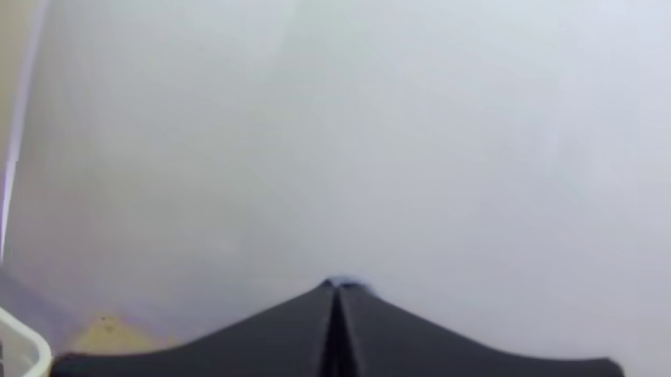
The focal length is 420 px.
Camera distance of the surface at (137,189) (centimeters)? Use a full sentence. Relative to the camera, the surface at (137,189) sits at a depth of 65.2cm.
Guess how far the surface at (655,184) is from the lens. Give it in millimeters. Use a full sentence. Along the camera's viewing axis, the surface at (655,184) is 578mm out.
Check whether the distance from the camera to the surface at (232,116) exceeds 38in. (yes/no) No.
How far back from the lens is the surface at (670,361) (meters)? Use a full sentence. The distance from the camera to the surface at (670,361) is 0.633m.
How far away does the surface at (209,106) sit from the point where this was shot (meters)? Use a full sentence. The distance from the camera to the surface at (209,106) is 0.621m.
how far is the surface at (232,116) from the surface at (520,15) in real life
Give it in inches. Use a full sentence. The distance of the surface at (520,15) from the surface at (232,116) is about 18.5in.
